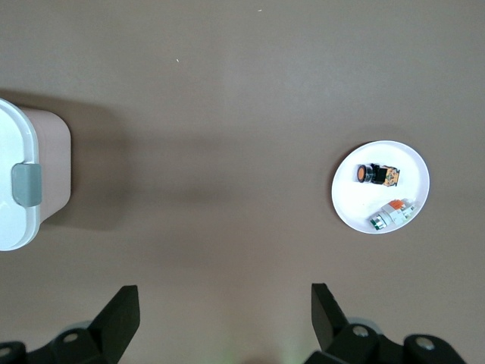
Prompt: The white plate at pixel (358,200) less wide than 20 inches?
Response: Yes

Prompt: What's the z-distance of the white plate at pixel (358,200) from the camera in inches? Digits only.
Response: 22.7

